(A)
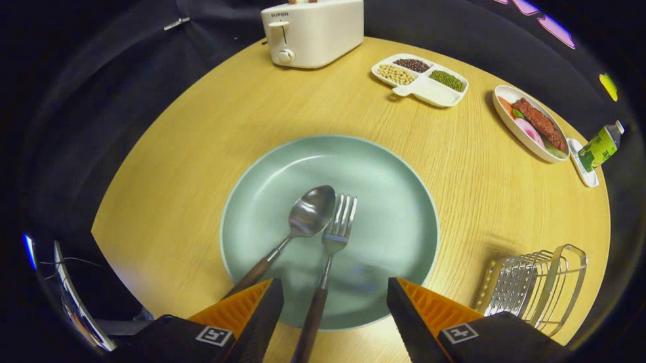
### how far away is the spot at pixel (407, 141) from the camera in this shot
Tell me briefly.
The spot at pixel (407, 141) sits about 252 mm away.

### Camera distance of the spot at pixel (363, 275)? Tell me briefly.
173 mm, roughly.

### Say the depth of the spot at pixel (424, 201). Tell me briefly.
Somewhere near 188 mm.

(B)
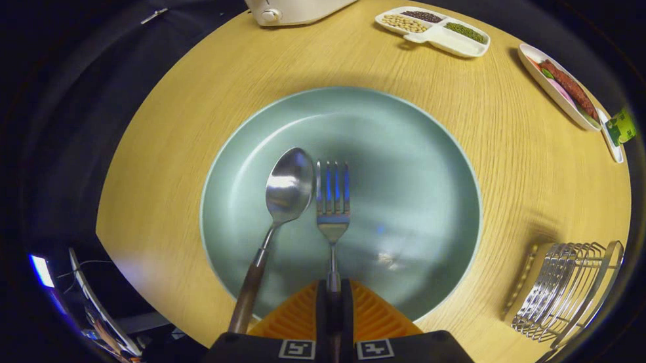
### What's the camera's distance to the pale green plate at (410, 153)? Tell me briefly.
It's 152 mm away.

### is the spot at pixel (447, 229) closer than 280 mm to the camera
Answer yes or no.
yes

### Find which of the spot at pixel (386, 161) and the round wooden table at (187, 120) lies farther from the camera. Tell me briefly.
It's the round wooden table at (187, 120).

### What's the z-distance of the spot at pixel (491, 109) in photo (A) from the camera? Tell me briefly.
About 287 mm from the camera.

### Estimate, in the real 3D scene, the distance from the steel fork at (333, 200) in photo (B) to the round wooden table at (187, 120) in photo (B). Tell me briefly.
Roughly 218 mm.

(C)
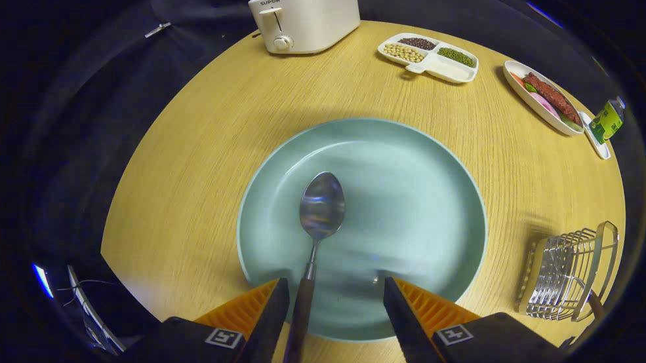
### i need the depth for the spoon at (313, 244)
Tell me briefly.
Depth: 165 mm.

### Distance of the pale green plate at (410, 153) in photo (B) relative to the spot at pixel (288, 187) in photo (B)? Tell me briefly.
~96 mm

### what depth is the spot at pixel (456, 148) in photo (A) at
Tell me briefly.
Around 243 mm.

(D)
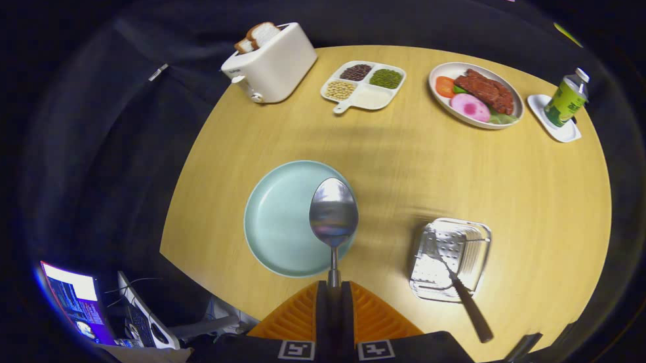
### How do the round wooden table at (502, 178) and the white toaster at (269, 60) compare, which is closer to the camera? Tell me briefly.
It looks like the round wooden table is nearer.

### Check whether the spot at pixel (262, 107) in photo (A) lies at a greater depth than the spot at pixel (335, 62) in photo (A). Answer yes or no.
no

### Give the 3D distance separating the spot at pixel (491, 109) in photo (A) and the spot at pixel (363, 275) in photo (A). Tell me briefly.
Around 391 mm.

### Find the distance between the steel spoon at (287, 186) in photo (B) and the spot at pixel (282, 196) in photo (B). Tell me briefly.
The distance is about 9 mm.

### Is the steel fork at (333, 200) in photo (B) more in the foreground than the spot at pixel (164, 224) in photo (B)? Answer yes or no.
yes

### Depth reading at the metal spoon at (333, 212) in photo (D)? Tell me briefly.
151 mm or so.

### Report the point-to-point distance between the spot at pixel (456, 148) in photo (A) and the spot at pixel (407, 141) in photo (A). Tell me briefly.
Somewhere around 71 mm.

